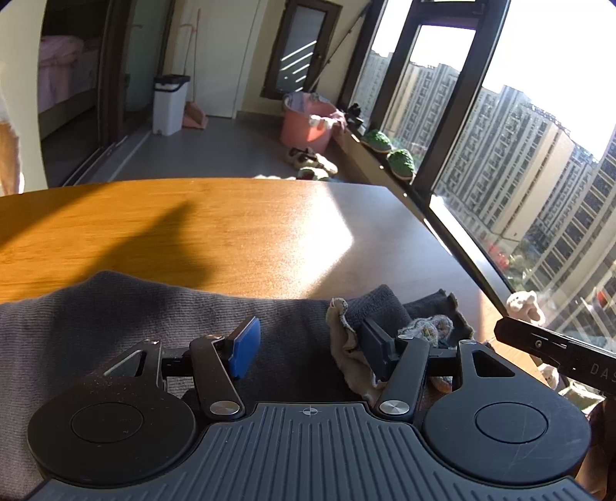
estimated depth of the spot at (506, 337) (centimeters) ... 16.8
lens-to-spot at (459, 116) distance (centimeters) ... 105.0
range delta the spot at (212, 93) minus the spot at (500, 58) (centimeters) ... 113.6
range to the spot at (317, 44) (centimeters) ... 191.8
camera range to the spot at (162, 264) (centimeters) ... 20.0
